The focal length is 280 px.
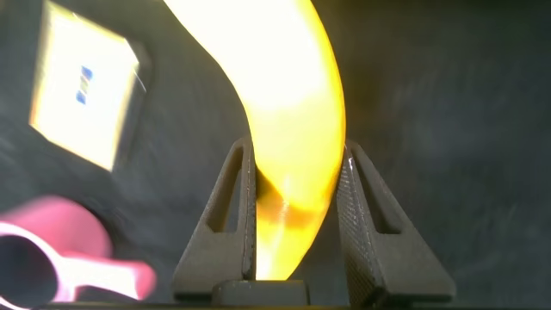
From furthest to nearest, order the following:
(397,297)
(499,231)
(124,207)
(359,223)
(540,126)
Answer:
(124,207)
(499,231)
(540,126)
(359,223)
(397,297)

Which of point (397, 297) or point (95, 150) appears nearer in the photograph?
point (397, 297)

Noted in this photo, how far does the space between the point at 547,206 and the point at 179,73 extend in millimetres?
279

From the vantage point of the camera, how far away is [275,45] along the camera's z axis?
92mm

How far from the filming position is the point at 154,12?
0.650ft

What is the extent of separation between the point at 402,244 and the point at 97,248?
26.4 cm

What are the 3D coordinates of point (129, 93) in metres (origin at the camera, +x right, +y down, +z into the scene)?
(-0.106, -0.047, 0.205)

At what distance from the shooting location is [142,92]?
21.8 cm

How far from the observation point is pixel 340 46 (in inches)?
7.27

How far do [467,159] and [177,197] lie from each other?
0.227 meters

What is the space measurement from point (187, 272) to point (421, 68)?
0.183 metres

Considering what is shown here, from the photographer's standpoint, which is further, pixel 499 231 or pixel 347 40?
pixel 499 231

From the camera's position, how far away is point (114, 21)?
8.06 inches

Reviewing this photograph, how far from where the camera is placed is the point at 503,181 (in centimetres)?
19.3

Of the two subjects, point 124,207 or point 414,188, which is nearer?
point 414,188

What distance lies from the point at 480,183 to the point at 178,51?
0.777 feet

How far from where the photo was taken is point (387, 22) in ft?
0.577

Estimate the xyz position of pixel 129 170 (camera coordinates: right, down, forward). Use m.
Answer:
(-0.126, 0.011, 0.244)

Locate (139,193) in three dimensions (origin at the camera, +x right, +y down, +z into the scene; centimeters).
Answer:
(-12.0, 3.2, 25.0)

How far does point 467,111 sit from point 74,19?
0.280 metres

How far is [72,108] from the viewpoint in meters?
0.214

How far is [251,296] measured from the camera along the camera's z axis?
64 mm

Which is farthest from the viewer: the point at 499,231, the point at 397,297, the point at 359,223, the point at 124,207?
the point at 124,207
